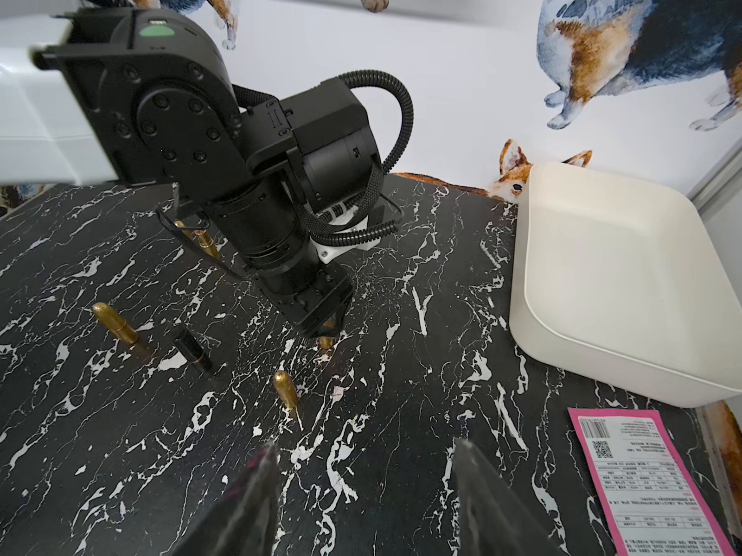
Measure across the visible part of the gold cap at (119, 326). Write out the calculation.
Actual size ≈ 6.8 cm
Opposite edges: (95, 304), (135, 342)
Apparent size = √((135 - 95)² + (342 - 304)²) = 55 px
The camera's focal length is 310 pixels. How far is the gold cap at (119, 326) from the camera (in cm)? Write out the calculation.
Distance from the camera = focal length × actual size / apparent size = 310 × 6.8 / 55 = 38.3 cm
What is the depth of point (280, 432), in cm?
35.1
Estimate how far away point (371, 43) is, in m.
0.53
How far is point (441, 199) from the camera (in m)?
0.60
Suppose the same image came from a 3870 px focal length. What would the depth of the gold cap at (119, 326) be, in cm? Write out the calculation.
Distance from the camera = focal length × actual size / apparent size = 3870 × 6.8 / 55 = 478.5 cm
